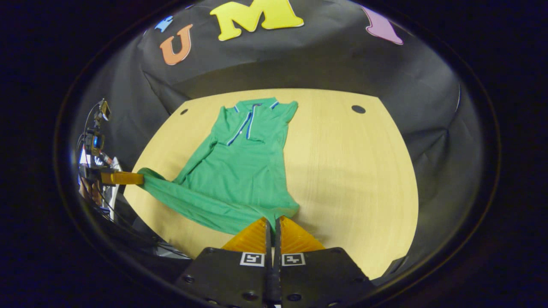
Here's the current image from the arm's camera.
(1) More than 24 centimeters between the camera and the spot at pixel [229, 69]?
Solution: Yes.
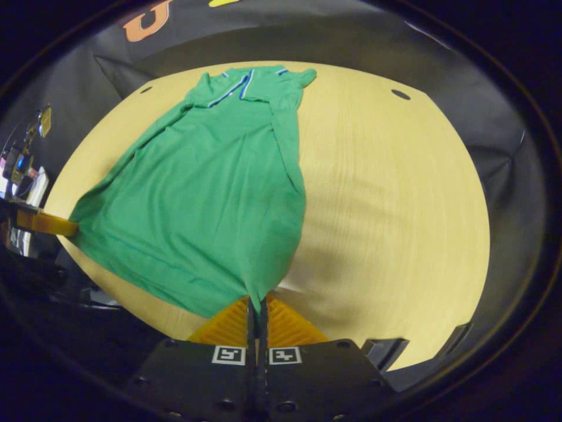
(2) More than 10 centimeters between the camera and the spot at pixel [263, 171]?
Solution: Yes.
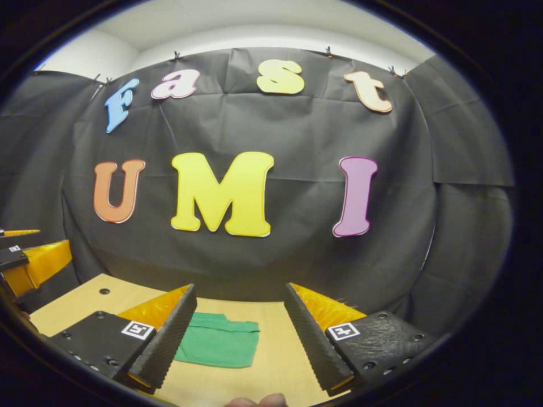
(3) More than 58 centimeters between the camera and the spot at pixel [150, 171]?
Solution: No.
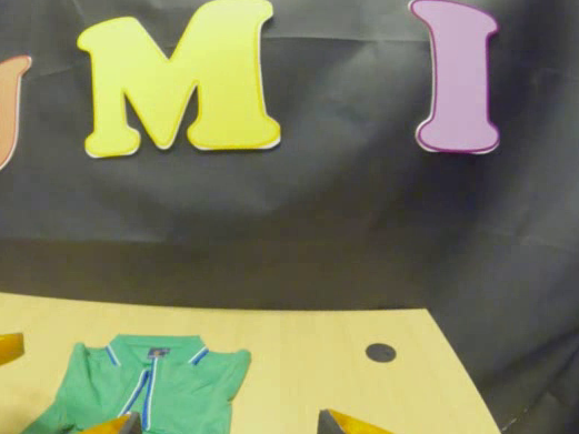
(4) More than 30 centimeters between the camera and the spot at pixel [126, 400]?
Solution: Yes.
